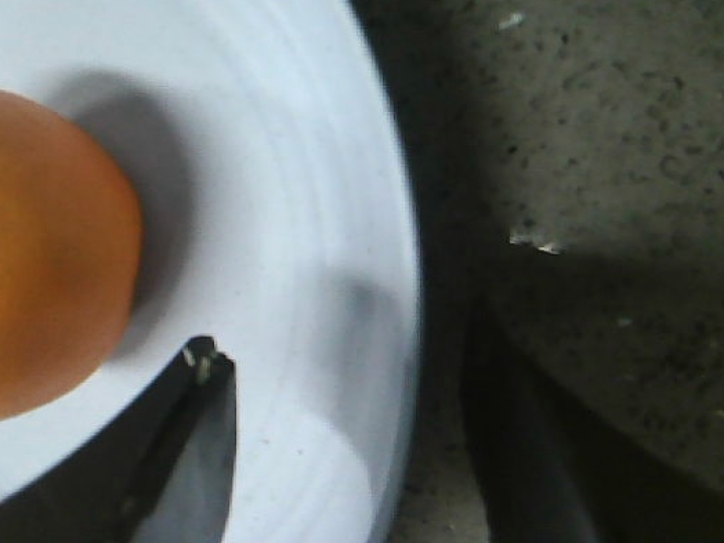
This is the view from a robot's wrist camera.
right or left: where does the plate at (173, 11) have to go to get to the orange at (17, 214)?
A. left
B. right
A. left
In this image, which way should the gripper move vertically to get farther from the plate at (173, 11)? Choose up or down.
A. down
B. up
A. down
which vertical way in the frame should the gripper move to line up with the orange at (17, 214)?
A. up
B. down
A. up
